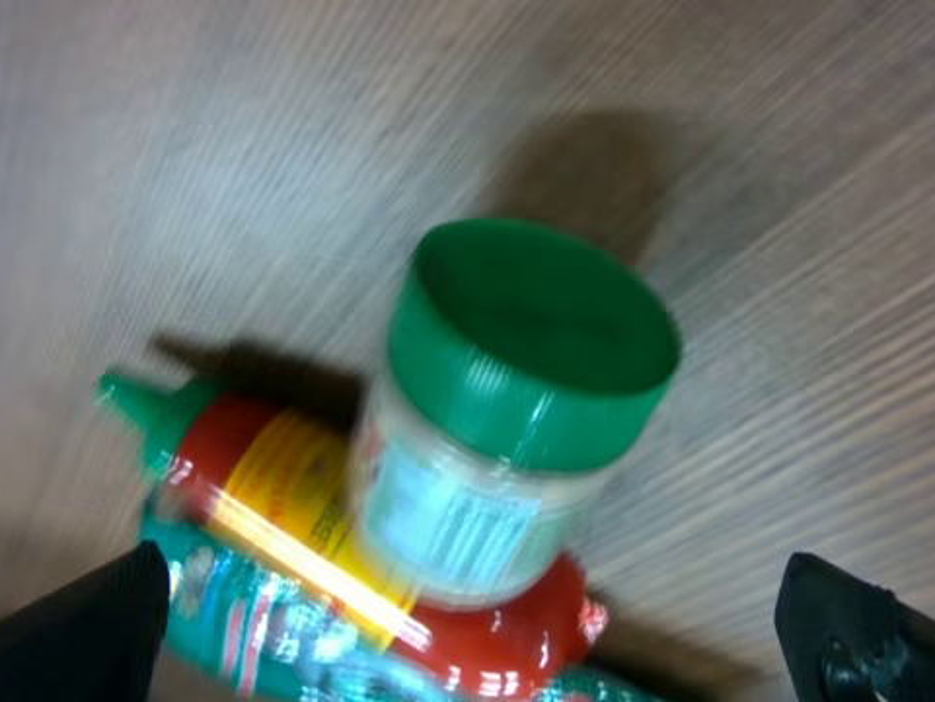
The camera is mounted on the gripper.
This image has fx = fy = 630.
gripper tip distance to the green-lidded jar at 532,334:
5 centimetres
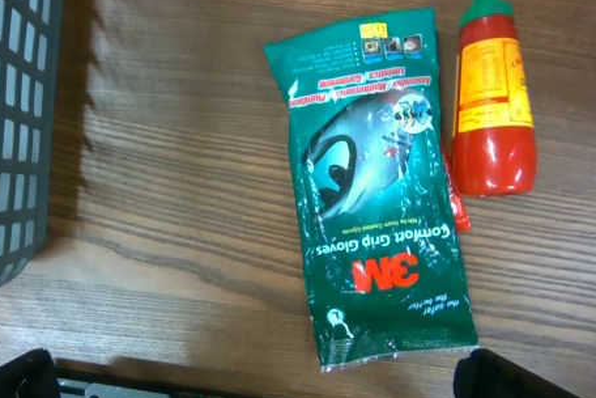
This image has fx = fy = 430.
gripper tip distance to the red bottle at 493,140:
30 centimetres
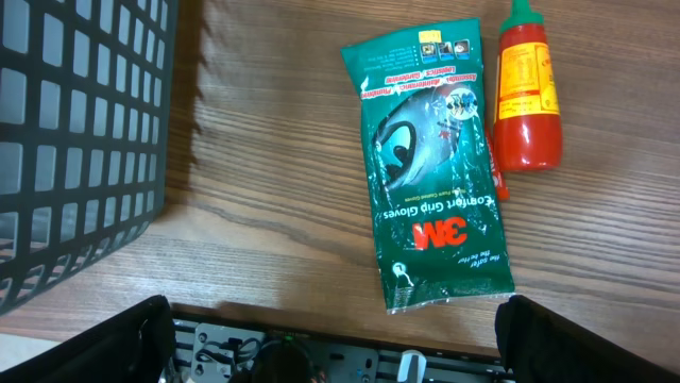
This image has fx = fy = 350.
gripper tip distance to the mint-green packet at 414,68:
30 centimetres
